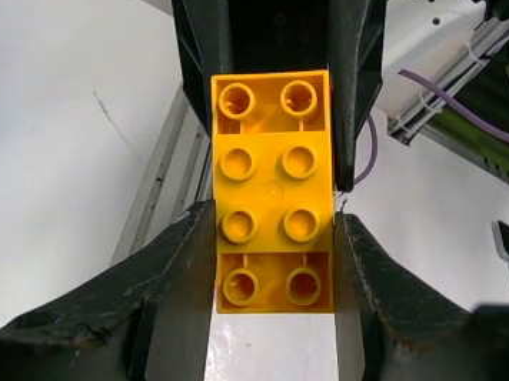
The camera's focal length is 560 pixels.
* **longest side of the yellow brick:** 6.1cm
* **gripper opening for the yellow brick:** 3.0cm
